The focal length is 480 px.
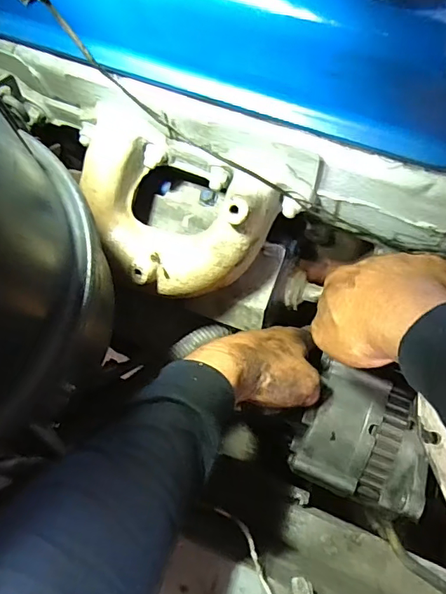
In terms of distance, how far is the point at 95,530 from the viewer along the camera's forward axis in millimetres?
239

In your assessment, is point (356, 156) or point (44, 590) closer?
point (44, 590)

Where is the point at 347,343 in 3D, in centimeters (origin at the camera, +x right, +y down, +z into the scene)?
(8.3, 3.1, 31.7)

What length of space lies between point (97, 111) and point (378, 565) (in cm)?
50.0

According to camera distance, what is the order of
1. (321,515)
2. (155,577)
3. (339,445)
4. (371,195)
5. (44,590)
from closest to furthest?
(44,590), (155,577), (371,195), (339,445), (321,515)

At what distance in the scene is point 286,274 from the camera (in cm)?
43.1

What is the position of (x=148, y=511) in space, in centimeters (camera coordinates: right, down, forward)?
(-4.1, 11.7, 26.0)

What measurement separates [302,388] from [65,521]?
206 mm

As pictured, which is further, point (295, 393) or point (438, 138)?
point (295, 393)

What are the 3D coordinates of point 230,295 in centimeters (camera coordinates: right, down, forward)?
(0.6, -0.1, 41.9)

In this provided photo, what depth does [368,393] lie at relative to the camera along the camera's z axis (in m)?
0.418

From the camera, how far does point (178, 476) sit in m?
0.283

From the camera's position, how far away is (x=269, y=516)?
0.502 m

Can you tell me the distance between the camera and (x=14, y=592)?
20.6cm

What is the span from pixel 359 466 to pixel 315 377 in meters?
0.093

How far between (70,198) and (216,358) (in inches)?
6.05

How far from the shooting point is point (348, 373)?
1.401 ft

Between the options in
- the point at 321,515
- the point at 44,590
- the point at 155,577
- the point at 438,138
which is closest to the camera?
the point at 44,590

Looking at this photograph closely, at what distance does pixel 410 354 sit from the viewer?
0.261m

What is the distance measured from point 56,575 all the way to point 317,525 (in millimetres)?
341

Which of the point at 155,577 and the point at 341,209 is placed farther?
the point at 341,209

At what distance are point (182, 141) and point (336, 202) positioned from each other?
0.132 metres

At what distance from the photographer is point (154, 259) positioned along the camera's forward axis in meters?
0.375
